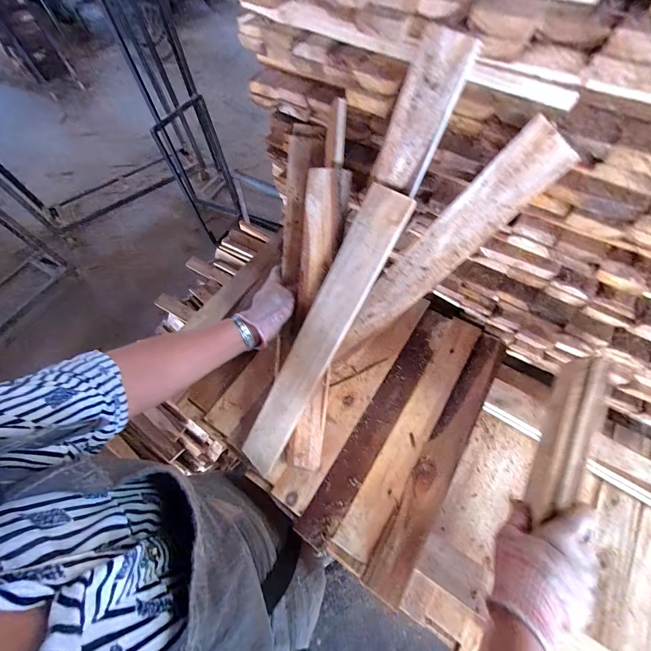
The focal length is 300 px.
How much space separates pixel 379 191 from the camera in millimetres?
384

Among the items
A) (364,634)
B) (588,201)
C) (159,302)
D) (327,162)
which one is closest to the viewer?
(588,201)

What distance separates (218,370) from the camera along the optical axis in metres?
0.623

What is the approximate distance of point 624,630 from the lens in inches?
17.84

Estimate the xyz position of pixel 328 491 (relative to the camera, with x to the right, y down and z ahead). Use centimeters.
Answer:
(0.5, 28.0, 49.8)

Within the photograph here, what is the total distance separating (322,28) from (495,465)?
0.791 meters

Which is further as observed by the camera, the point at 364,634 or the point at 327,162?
the point at 364,634

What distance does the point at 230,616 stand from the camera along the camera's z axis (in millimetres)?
223

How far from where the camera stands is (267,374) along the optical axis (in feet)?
1.960

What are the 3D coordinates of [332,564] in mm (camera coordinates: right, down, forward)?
(24, 879, 1085)

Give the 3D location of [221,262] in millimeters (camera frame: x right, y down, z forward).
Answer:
(-539, -325, 1530)

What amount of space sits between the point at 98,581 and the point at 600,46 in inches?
21.43

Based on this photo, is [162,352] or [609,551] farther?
[609,551]

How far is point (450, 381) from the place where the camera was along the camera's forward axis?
585 millimetres

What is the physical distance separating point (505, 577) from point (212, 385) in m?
0.533

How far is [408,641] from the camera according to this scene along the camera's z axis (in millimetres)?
997

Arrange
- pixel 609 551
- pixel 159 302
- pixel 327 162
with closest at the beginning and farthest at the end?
pixel 327 162 < pixel 609 551 < pixel 159 302

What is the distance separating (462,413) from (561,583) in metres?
0.257

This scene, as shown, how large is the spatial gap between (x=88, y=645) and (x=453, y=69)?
515mm

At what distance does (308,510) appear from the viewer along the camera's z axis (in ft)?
1.601

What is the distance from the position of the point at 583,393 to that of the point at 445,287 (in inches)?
11.88

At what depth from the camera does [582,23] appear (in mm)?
272

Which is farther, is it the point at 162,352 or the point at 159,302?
the point at 159,302
